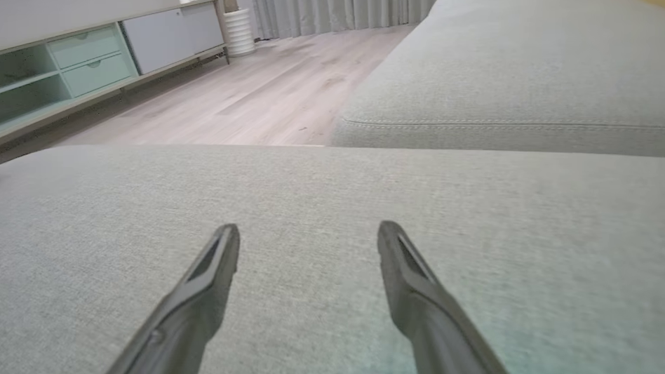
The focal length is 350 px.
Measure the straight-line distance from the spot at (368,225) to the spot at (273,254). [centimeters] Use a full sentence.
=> The actual distance between the spot at (368,225) and the spot at (273,254) is close to 5.0 cm.
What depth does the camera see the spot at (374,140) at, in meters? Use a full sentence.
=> The spot at (374,140) lies at roughly 0.443 m from the camera.
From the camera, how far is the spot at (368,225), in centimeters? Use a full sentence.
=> Looking through the camera, the spot at (368,225) is about 17.6 cm away.
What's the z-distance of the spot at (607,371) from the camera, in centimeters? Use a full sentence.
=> In this image, the depth of the spot at (607,371) is roughly 10.1 cm.
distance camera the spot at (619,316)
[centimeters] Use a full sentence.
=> In camera coordinates, the spot at (619,316) has a depth of 11.7 cm.
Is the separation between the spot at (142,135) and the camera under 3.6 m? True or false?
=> True.
